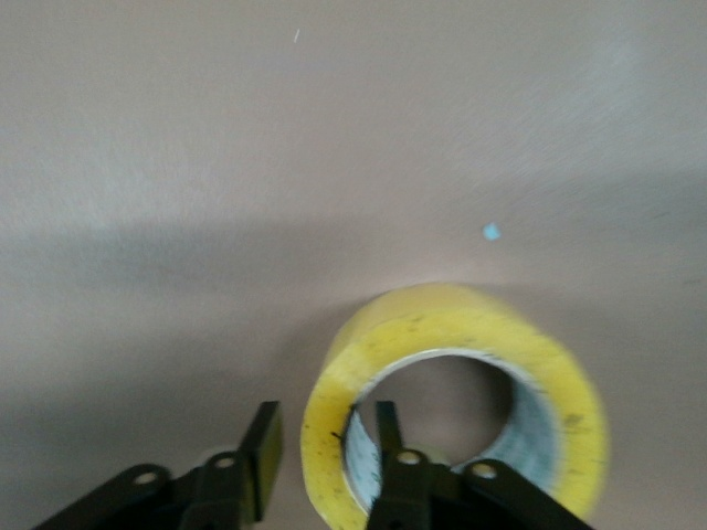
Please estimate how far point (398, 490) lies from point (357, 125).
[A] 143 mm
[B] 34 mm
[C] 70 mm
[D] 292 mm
[A] 143 mm
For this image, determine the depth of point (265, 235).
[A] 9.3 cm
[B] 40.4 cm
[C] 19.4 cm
[C] 19.4 cm
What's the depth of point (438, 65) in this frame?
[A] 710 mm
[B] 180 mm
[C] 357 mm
[B] 180 mm
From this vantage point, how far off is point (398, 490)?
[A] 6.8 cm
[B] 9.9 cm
[B] 9.9 cm
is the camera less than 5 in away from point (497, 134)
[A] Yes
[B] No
[B] No
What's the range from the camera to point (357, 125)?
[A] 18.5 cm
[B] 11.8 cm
[A] 18.5 cm
